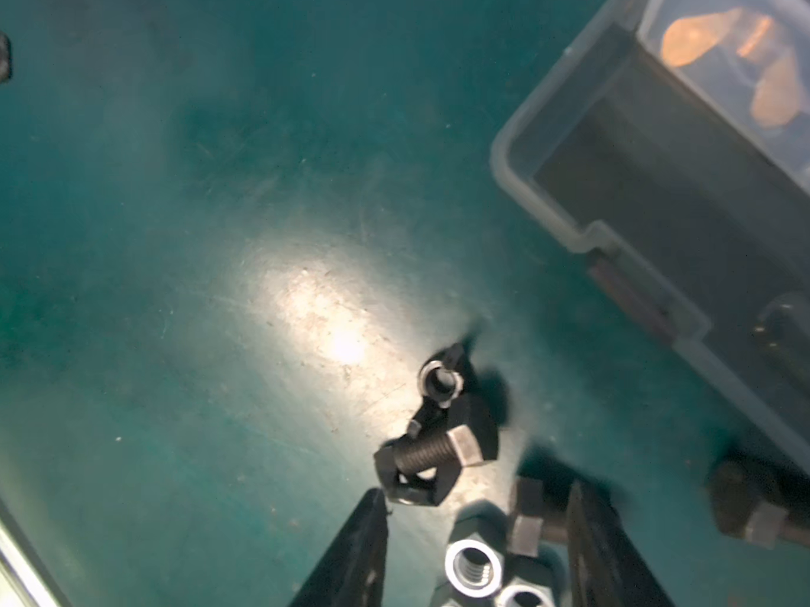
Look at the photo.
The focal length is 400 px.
aligned with the short black hex-headed screws near <434, 451> within 2 in? Answer yes or no.
yes
How far must the end effector move forward until its tips are level with the short black hex-headed screws near <434, 451>?
2 in
Along the gripper's pointing direction, would the lone black screw near <757, 519> lie beyond a 2.1 in advance? Answer yes or no.
no
The lone black screw near <757, 519>, left or right of the fingertips, and how much?
right by 4 in
